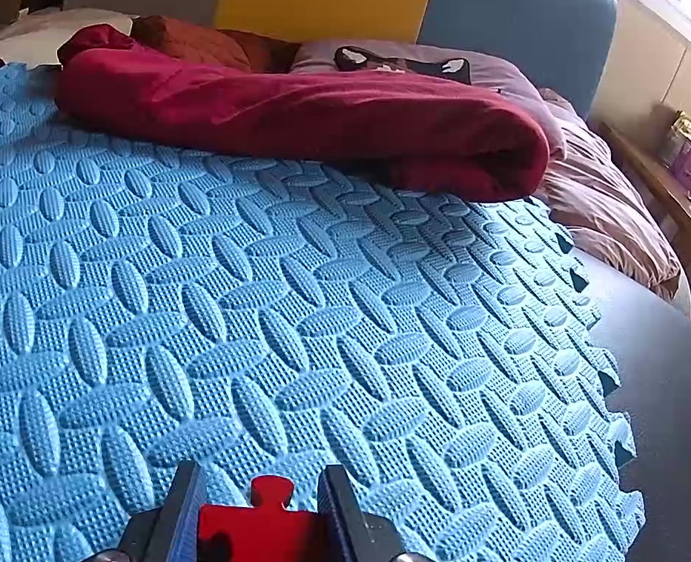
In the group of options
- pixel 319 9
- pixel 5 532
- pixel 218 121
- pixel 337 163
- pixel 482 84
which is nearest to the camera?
pixel 5 532

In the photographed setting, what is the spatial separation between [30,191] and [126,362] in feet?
0.413

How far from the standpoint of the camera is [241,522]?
0.315 feet

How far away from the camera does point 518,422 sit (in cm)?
17.7

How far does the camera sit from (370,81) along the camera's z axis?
0.921ft

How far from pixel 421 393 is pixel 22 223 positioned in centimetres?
19.3

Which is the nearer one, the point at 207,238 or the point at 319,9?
the point at 207,238

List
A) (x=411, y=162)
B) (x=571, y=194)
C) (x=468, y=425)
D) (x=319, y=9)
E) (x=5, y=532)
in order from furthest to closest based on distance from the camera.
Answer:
(x=319, y=9) > (x=571, y=194) > (x=411, y=162) > (x=468, y=425) > (x=5, y=532)

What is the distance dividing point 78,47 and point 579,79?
87.2 cm

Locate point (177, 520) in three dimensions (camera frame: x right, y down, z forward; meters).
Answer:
(-0.034, 0.050, 0.081)

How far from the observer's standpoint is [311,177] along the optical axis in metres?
0.268

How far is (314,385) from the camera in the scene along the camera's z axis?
0.515 feet

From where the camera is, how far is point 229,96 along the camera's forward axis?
0.837 feet

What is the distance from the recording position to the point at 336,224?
0.237m

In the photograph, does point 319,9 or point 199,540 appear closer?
point 199,540

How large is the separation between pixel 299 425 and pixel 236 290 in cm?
6.3

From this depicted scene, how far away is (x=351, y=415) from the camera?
153 millimetres

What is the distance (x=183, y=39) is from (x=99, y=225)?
1.360 feet

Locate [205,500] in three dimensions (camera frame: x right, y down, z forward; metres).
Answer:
(-0.038, 0.060, 0.110)

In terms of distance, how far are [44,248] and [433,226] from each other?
0.686ft

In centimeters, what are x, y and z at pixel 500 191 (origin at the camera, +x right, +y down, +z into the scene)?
(10.1, -5.9, 27.9)

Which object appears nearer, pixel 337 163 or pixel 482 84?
pixel 337 163

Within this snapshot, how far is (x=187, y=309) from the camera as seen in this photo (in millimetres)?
165
